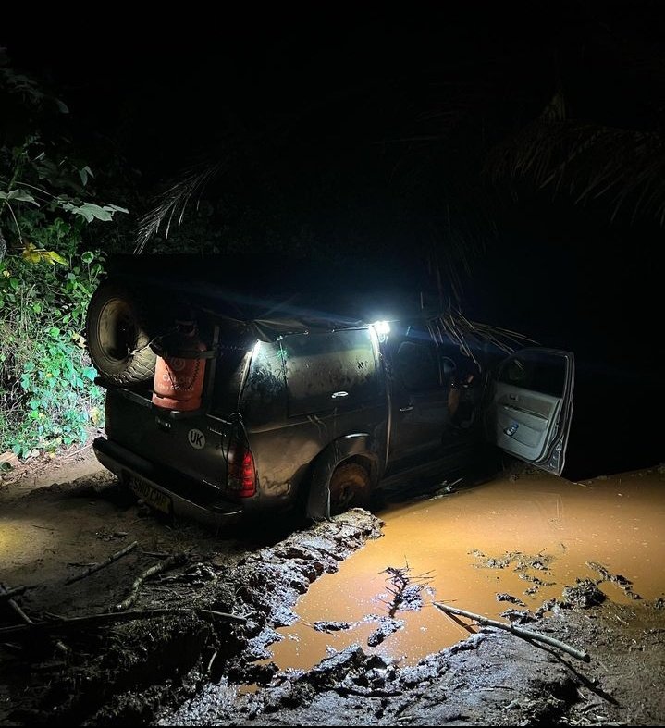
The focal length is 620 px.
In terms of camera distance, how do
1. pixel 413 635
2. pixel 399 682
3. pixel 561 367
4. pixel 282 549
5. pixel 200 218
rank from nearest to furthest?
pixel 399 682, pixel 413 635, pixel 282 549, pixel 561 367, pixel 200 218

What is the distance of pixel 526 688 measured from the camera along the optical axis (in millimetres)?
3107

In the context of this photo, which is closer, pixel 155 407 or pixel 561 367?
pixel 155 407

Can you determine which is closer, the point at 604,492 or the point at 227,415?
the point at 227,415

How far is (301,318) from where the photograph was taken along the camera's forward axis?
463 cm

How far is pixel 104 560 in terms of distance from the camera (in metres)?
4.35

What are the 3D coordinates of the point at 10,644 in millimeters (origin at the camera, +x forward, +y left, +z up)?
(3256, 1704, -1483)

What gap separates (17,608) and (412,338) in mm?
3693

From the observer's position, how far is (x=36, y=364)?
21.3 ft

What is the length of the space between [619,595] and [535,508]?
1.54m

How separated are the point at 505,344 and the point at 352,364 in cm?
252

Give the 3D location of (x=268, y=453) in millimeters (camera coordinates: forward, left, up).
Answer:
(4480, 465, -654)

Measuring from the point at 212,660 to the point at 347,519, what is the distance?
1976 mm

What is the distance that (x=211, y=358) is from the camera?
14.9ft

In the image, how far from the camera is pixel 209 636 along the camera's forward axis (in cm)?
344

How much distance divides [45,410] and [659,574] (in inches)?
237

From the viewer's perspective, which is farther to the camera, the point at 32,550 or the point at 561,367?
the point at 561,367

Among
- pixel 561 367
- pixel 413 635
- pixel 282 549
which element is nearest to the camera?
pixel 413 635

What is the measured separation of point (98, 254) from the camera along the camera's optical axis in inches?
276

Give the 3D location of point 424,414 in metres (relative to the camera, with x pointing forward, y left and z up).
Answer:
(5.72, -0.85, -0.47)

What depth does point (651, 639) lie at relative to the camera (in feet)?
12.2

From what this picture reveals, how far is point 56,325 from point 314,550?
13.2ft

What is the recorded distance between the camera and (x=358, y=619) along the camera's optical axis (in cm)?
396
